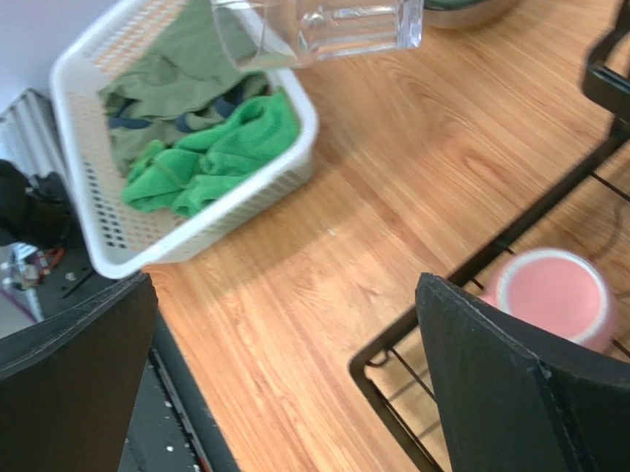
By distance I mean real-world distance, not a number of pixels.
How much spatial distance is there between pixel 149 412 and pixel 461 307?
47.6 cm

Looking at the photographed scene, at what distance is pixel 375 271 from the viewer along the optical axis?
0.460 metres

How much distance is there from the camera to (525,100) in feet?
1.494

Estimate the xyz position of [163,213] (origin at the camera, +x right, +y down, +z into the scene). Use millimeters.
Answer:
(-182, -27, 556)

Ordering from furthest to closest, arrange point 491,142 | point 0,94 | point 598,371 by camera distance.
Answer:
1. point 0,94
2. point 491,142
3. point 598,371

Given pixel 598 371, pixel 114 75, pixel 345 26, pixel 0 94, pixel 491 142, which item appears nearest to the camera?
pixel 598 371

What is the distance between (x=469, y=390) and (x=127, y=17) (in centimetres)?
62.8

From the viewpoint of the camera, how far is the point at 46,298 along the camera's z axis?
0.605 meters

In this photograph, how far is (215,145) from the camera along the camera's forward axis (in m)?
0.521

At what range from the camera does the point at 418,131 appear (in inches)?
19.14

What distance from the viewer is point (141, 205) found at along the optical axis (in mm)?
533

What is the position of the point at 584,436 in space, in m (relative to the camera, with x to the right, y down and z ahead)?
(0.036, 0.027, 0.066)

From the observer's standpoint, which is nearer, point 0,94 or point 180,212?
point 180,212

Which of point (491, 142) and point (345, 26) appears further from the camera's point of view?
point (491, 142)

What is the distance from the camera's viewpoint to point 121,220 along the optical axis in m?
0.512

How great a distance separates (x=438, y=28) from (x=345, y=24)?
1.102 ft

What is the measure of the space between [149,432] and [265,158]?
1.036 feet

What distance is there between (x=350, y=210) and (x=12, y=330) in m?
0.491

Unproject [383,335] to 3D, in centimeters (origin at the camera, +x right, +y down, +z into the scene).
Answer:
(5.3, 7.7, 37.0)

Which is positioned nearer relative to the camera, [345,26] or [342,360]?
[345,26]

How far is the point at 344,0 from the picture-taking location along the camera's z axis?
0.218 metres

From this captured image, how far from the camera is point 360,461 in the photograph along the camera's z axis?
414 millimetres
